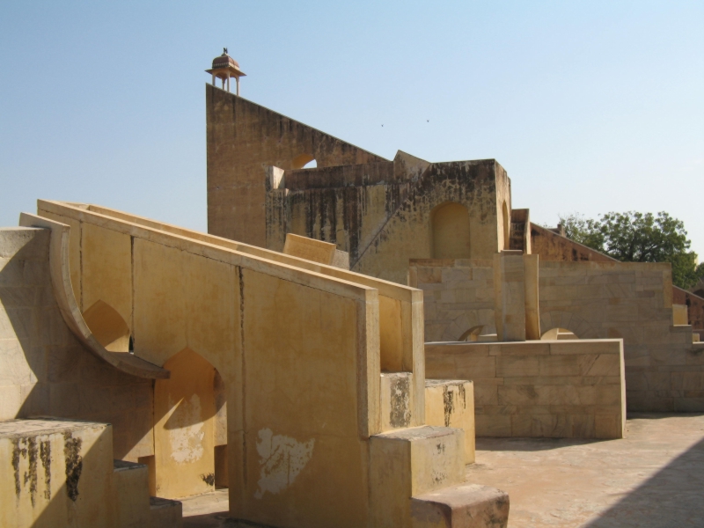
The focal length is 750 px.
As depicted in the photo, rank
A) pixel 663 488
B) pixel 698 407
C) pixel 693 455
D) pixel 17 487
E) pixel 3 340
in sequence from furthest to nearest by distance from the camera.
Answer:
pixel 698 407, pixel 693 455, pixel 663 488, pixel 3 340, pixel 17 487

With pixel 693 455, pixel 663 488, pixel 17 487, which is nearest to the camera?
pixel 17 487

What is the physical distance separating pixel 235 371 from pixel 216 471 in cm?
228

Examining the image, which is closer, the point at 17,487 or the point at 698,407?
the point at 17,487

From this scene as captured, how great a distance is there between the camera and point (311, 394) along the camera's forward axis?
18.7ft

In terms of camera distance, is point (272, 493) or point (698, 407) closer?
point (272, 493)

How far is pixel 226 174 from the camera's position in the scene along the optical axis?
898 inches

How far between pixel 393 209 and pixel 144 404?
11283 mm

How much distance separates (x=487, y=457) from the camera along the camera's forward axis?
8336mm

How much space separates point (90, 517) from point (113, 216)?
11.7 feet

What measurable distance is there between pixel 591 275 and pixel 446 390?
5585 mm

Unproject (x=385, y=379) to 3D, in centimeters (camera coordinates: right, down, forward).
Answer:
(25, 87, 566)

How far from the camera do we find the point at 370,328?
5465 millimetres

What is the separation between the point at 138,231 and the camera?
22.1ft

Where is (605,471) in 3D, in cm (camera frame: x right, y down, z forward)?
(250, 204, 744)

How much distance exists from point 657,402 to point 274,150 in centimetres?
1358

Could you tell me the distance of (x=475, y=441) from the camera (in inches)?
361

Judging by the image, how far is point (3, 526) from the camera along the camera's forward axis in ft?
15.0

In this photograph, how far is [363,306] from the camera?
5.44m

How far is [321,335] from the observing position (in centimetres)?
566

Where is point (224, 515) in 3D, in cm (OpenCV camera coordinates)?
(-107, 211, 634)

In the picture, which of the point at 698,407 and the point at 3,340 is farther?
the point at 698,407

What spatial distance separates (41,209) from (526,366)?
5761 millimetres
